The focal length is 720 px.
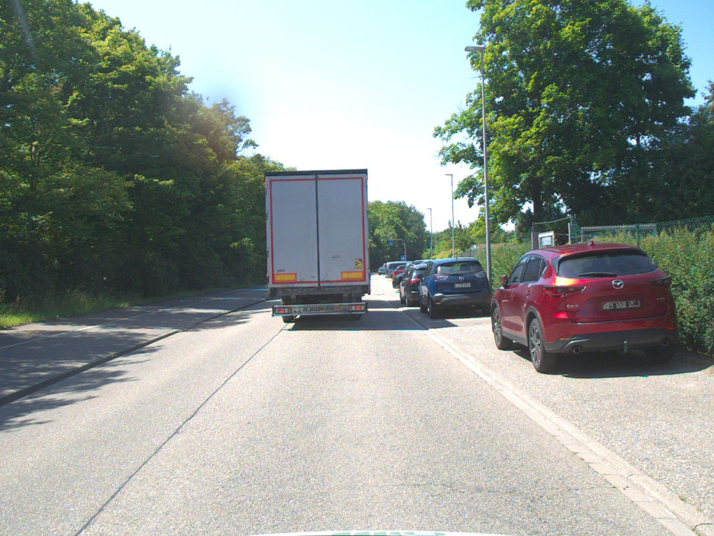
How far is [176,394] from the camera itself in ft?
29.8

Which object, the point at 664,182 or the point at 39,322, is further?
the point at 664,182

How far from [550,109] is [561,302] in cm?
2726

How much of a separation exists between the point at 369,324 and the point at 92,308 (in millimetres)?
12564

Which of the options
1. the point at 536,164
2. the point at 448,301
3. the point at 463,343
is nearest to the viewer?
the point at 463,343

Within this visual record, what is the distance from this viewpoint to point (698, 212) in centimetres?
3007

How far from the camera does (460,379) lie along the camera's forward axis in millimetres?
9547

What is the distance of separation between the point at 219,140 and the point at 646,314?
1724 inches

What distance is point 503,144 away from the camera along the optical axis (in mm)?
31300

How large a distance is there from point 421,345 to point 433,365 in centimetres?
273

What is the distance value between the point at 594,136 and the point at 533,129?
2.66 metres

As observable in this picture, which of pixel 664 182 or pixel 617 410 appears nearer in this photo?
pixel 617 410

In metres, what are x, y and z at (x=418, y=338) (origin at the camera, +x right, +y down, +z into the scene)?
(1.27, 1.38, 14.94)

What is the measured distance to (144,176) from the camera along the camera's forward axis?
3062cm

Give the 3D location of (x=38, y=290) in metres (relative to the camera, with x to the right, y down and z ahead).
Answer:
(-11.04, 0.75, 24.87)

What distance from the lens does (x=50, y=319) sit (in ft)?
72.6

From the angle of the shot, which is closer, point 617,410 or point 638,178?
point 617,410

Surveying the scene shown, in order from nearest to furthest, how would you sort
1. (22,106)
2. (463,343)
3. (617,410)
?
1. (617,410)
2. (463,343)
3. (22,106)

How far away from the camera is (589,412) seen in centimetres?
728

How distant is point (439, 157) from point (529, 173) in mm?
7024

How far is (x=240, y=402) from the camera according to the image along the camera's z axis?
27.1 ft

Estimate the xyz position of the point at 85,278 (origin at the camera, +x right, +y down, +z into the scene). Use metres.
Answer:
(-11.76, 0.44, 31.08)

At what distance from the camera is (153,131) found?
31.1m
